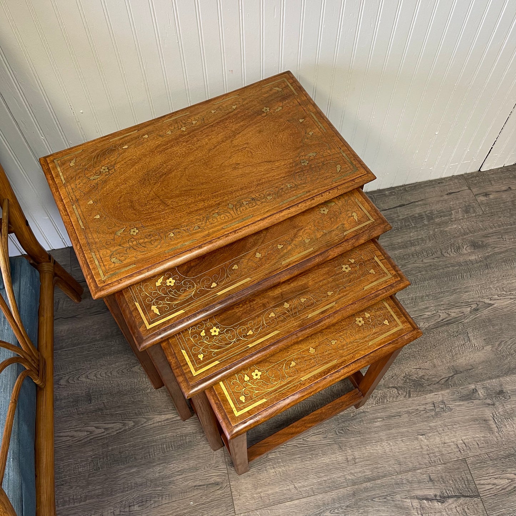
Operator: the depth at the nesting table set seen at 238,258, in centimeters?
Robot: Looks like 136.8 centimeters.
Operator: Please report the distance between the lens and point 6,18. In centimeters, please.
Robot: It's about 136.3 centimeters away.
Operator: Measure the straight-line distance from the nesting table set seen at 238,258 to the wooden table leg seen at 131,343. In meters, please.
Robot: Looks like 0.399 meters.
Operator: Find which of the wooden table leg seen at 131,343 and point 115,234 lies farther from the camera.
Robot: That would be the wooden table leg seen at 131,343.
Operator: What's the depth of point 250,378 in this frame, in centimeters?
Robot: Looks like 134.1 centimeters.
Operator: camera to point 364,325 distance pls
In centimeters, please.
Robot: That's 139.6 centimeters.
